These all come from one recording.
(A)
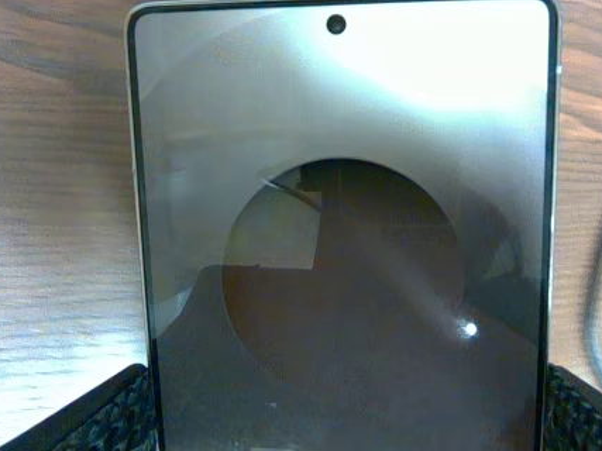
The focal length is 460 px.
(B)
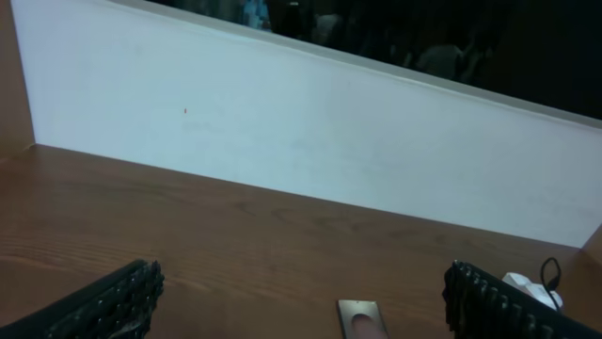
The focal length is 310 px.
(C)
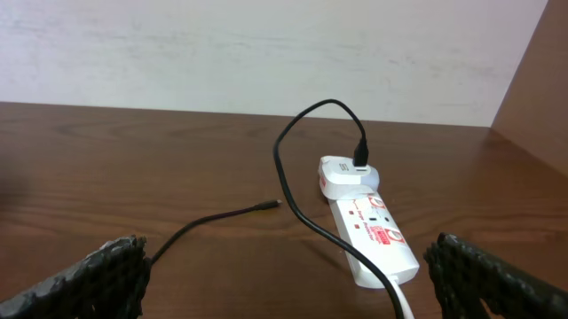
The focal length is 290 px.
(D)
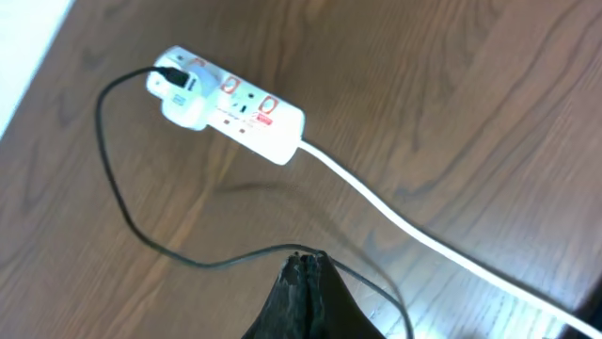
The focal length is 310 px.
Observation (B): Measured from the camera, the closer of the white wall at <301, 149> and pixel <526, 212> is the white wall at <301, 149>.
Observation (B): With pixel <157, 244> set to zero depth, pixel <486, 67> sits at 0.25 meters.
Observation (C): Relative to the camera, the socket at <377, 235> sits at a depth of 0.30 meters.
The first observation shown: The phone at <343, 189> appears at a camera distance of 0.09 meters.
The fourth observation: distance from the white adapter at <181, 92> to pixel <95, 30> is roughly 0.23 meters
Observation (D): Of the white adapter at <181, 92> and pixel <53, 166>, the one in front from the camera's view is the white adapter at <181, 92>.
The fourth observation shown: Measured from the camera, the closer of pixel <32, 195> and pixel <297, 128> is pixel <297, 128>.
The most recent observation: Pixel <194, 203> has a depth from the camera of 0.38 meters.
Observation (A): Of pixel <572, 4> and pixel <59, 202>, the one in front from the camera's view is pixel <59, 202>.
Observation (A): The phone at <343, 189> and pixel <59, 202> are 0.12 meters apart.
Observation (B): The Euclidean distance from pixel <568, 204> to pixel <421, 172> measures 0.48 meters.
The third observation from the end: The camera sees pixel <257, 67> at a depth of 0.68 meters.
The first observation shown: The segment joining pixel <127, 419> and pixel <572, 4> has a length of 0.30 meters.
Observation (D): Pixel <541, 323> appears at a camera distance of 0.29 meters.
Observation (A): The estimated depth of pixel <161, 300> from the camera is 0.09 meters.
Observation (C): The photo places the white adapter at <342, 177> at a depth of 0.34 meters.
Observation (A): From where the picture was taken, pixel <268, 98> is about 0.09 meters away.
